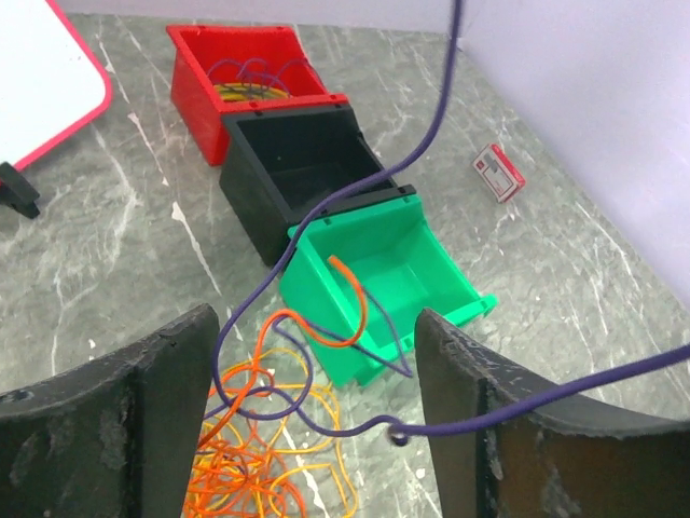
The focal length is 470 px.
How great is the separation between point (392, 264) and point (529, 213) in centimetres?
26.2

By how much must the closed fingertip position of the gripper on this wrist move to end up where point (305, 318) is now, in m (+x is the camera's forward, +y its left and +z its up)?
(0.229, 0.022, -0.030)

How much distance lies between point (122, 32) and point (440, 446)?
22.21 inches

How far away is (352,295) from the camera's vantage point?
43.4 cm

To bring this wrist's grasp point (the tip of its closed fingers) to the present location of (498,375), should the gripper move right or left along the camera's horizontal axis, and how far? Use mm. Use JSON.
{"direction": "right", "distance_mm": 40}

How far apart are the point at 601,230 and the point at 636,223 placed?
9.3 cm

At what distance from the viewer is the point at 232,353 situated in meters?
0.357

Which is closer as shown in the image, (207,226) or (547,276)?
(207,226)

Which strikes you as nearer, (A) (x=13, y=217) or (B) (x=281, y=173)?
(A) (x=13, y=217)

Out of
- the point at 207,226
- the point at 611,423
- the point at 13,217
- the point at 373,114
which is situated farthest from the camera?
the point at 373,114

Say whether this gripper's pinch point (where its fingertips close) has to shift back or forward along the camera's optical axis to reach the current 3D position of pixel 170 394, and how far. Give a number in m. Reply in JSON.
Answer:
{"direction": "back", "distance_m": 0.044}

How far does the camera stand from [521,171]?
0.684 metres

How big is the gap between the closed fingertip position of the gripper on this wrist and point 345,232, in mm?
237

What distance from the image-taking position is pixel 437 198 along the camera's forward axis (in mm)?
568

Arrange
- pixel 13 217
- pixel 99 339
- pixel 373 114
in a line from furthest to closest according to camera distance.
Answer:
pixel 373 114 > pixel 13 217 > pixel 99 339

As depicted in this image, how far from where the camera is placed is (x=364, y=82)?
0.649 m

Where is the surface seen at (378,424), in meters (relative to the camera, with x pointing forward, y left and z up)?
(0.373, -0.027, -0.133)

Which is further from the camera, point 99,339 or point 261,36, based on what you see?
point 261,36

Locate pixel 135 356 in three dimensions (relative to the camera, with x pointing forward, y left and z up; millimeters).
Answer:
(99, 45, -21)

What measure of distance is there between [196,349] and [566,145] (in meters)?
0.807

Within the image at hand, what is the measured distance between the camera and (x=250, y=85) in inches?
20.31

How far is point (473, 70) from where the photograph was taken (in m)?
0.811

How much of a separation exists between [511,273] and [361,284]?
0.204 m

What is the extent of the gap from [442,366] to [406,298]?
0.348 meters

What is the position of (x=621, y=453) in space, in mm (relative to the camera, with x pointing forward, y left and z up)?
(46, -28, -19)

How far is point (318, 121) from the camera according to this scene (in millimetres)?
449

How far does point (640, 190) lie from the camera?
71.5cm
